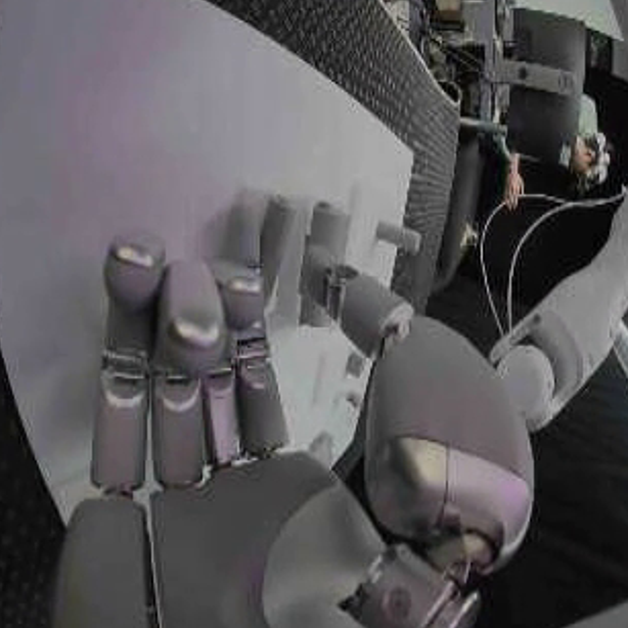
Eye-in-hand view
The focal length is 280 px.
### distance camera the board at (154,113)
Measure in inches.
I'd say 3.4 inches.

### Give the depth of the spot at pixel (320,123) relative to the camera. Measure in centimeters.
That's 16.8 centimeters.

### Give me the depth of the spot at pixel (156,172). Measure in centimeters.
Looks like 9.6 centimeters.

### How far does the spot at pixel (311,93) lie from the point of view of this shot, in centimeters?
Roughly 15.4 centimeters from the viewpoint.

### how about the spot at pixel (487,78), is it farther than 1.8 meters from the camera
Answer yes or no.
no

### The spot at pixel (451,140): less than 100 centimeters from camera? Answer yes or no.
yes

